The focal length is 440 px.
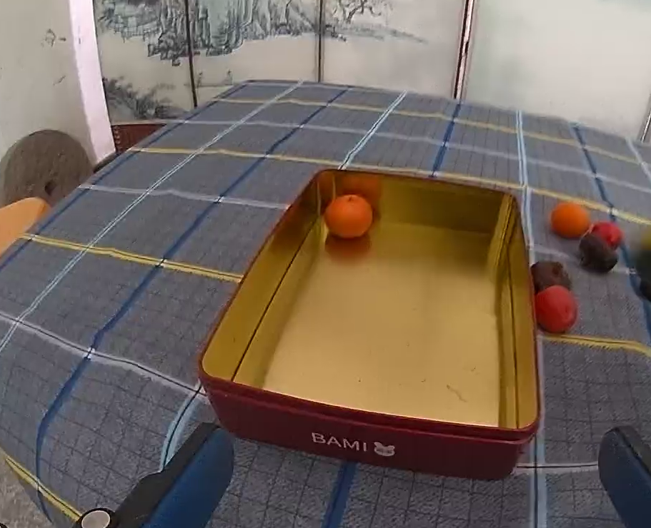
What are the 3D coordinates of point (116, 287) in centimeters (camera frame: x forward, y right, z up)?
(35.1, -18.3, -1.6)

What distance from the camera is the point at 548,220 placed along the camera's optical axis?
0.402 m

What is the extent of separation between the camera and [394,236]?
1.252 ft

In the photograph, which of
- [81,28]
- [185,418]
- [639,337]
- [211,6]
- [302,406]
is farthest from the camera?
[81,28]

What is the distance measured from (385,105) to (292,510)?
63.7cm

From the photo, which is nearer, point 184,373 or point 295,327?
point 184,373

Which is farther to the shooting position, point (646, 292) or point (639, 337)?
point (646, 292)

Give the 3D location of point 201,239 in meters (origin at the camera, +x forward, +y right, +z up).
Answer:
(0.396, -0.115, 0.024)

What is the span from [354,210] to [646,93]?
934mm

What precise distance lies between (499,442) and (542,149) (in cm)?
50.3

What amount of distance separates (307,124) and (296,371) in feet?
1.439

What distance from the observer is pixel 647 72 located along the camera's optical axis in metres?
0.770

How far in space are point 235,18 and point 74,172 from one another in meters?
0.871

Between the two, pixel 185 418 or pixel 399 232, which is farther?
pixel 399 232

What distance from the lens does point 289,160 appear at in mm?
519

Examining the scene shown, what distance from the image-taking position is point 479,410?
239mm

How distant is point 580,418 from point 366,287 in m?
0.180

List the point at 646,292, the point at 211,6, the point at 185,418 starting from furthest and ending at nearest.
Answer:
the point at 211,6 > the point at 646,292 > the point at 185,418

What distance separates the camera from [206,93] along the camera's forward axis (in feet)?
4.834

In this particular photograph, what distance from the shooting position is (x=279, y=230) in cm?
31.7

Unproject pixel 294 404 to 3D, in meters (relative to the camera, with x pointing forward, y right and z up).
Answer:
(0.199, -0.016, -0.065)

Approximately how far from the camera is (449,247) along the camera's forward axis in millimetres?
366

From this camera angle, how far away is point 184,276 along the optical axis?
14.03 inches
